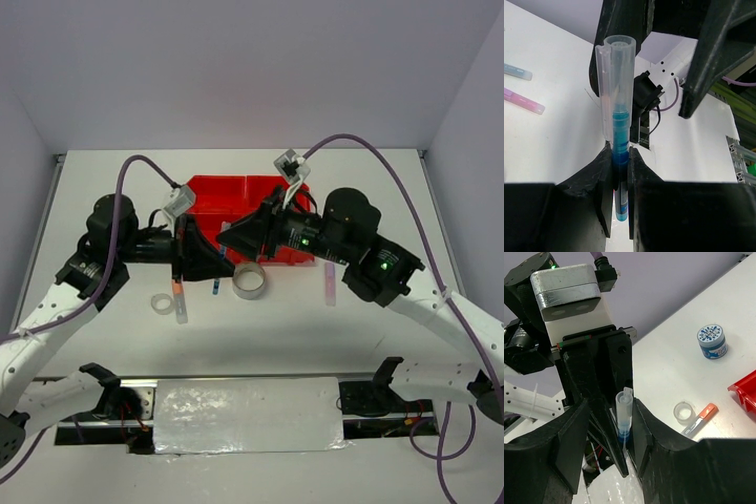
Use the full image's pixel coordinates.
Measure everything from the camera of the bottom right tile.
How far away along the pointing direction is the blue-patterned roll @ (712, 341) from the gripper fingertips?
1) 50.5 cm 2) 31.7 cm
2) 31.7 cm
Determine the left-right offset of the blue-patterned roll @ (712, 341) from the fingertips.
1) left: 23.9 cm 2) right: 23.9 cm
2) right: 23.9 cm
